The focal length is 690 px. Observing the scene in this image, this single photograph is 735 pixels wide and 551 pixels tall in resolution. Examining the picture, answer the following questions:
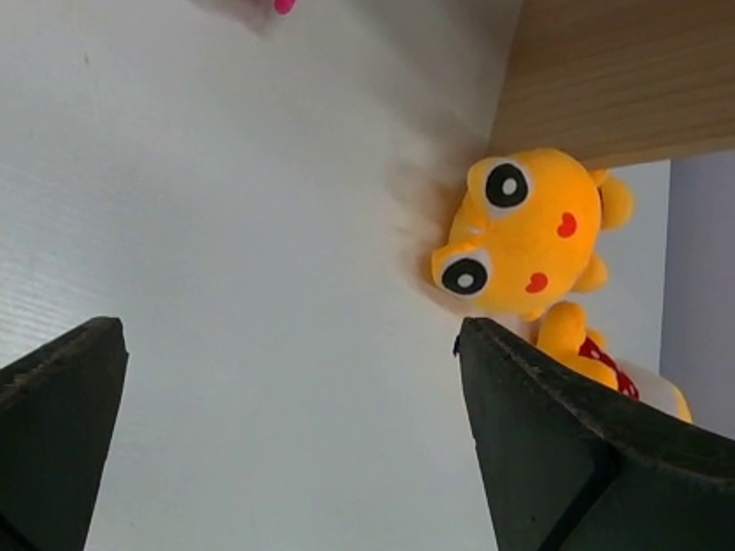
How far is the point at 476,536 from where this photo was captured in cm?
49.5

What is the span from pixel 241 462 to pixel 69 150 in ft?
0.555

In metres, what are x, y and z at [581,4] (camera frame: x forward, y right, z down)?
(0.545, 0.168, -0.214)

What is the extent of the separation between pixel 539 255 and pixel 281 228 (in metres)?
0.167

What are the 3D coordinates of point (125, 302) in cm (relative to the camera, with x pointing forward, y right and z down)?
(29.5, -10.6, 1.2)

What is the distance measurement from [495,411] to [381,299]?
30.5cm

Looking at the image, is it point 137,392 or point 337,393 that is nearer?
point 137,392

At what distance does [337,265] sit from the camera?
400 mm

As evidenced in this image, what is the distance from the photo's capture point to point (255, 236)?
35.3 cm

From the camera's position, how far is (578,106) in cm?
50.0

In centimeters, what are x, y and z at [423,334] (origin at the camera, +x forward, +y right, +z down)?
(46.1, 3.7, 3.9)

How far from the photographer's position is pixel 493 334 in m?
0.131

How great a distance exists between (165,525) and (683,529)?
0.284 meters

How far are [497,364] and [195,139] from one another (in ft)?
0.803

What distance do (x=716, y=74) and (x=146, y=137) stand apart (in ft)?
1.146

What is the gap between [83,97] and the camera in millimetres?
283

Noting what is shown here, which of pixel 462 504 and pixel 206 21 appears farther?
pixel 462 504

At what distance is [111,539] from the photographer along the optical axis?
284 mm

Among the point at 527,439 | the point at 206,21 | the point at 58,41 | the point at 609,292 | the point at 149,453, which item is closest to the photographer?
the point at 527,439

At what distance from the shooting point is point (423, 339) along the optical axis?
460 mm

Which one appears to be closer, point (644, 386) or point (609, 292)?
point (644, 386)

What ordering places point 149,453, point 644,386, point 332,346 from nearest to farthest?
point 149,453 → point 332,346 → point 644,386

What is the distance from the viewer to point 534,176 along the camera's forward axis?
43.4 cm
